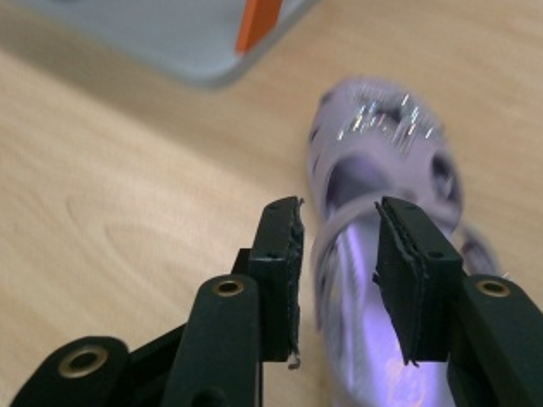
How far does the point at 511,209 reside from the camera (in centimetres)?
18.7

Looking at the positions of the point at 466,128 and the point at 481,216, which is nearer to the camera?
the point at 481,216

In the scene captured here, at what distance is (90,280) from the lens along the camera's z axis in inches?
7.10

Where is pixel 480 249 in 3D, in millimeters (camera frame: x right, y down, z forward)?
(98, 22, 167)

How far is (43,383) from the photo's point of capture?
5.5cm

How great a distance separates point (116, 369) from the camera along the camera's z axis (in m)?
0.056

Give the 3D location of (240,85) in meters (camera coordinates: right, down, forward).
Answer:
(-0.019, -0.075, 0.239)

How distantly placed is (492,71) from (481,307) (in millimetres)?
237

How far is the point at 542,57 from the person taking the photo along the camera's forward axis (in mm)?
242

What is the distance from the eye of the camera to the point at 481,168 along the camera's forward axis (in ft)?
0.656

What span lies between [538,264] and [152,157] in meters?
0.208

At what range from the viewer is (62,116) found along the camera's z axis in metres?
0.233

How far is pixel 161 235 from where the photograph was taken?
7.47 inches

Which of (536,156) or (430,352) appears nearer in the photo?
(430,352)

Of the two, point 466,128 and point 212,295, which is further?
point 466,128

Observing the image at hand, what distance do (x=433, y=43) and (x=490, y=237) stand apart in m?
0.149

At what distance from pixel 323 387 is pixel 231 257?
7.0 centimetres

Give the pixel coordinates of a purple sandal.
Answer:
(383, 137)
